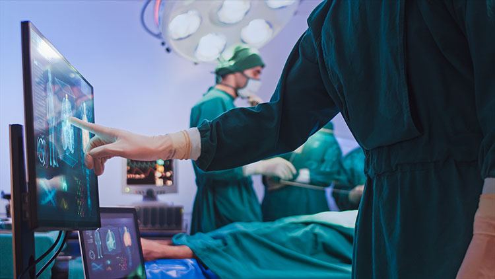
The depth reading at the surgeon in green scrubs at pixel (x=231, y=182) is 2.76 m.
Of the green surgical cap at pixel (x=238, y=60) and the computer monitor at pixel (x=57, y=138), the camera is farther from the green surgical cap.
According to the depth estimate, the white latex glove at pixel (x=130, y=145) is 1.27 m from the camera.
